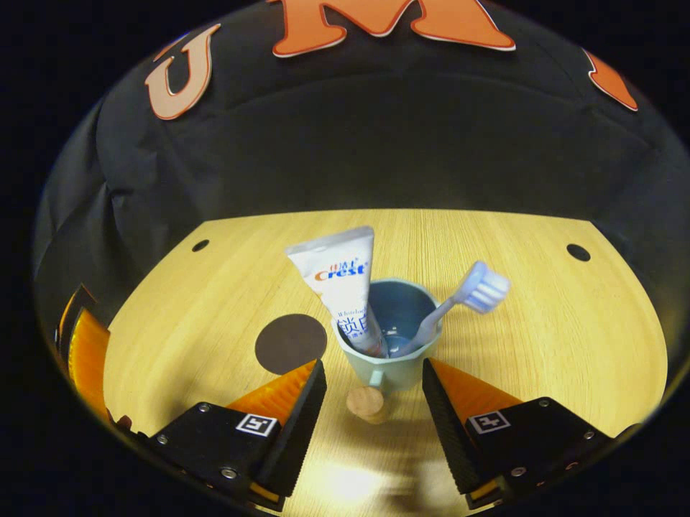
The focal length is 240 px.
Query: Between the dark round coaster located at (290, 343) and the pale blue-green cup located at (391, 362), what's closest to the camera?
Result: That's the pale blue-green cup.
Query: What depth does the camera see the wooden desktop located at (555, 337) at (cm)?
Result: Around 17 cm.
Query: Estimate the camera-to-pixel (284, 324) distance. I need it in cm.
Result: 27 cm, roughly.
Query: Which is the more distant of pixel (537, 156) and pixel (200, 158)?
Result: Pixel (200, 158).
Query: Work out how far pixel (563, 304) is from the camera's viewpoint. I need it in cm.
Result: 19 cm from the camera.
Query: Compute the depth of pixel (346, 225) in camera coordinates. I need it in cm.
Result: Pixel (346, 225) sits about 42 cm away.
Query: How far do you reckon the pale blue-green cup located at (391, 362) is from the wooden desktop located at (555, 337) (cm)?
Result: About 22 cm, straight-line.
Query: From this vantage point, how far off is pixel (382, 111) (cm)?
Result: 27 cm.
